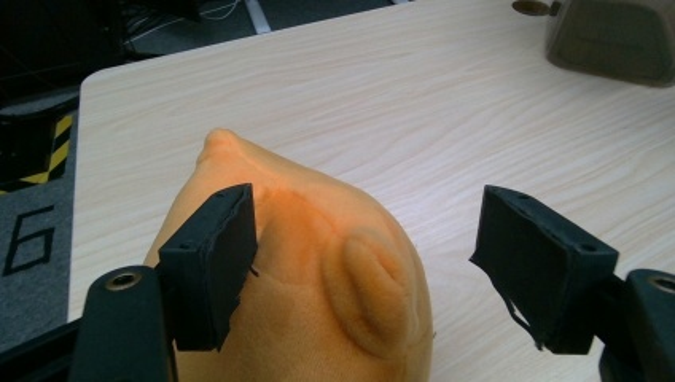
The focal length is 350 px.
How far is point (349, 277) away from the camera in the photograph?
100 millimetres

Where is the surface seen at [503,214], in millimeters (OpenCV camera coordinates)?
(42, 6, 88)

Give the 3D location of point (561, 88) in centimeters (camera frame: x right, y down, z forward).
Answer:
(22.7, -10.4, 34.7)

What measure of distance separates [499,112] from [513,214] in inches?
10.94

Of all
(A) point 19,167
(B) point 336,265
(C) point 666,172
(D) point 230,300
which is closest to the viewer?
(D) point 230,300

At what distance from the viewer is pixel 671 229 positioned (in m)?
0.245

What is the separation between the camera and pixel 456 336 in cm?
20.3

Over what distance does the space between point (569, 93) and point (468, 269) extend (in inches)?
9.35

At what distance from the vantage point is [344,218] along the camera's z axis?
0.368ft

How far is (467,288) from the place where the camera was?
221 millimetres

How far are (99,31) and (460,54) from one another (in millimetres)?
1508

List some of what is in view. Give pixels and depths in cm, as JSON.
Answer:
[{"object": "orange soft toy", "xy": [319, 263], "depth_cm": 10.6}]

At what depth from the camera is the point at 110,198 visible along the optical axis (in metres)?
0.271

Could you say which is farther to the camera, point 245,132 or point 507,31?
point 507,31

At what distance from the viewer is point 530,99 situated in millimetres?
337

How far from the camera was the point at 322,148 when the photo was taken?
11.77 inches

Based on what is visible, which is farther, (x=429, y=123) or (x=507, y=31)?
(x=507, y=31)

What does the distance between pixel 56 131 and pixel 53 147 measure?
0.086m
